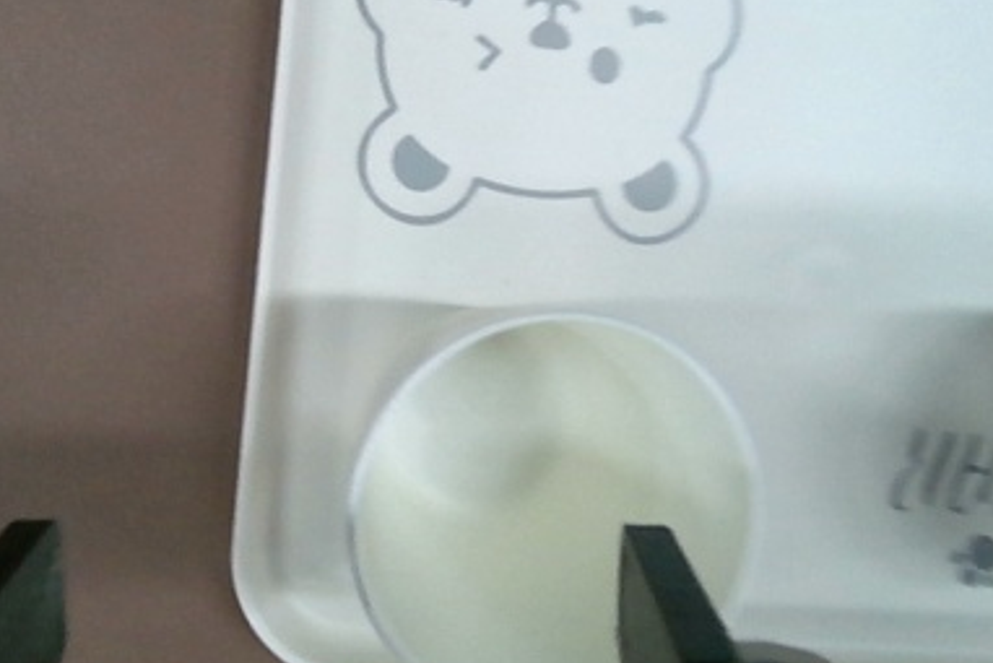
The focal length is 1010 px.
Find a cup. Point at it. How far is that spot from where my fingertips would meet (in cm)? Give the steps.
Where the fingertips would meet: pixel (340, 584), depth ≈ 16.4 cm
Cup: pixel (541, 432), depth ≈ 26.4 cm
Ahead = object depth - fingertip depth = 26.4 - 16.4 = 10.0 cm
Right of the fingertips ≈ 4.7 cm
Down from the fingertips ≈ -0.2 cm
Total distance = √(ahead² + right² + down²) = √(10.0² + 4.7² + (-0.2)²) = 11.1 cm
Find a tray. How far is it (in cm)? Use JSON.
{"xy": [859, 128], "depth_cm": 27.5}
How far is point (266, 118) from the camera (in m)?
0.259
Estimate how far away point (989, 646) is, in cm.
28.1
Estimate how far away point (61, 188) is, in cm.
25.4
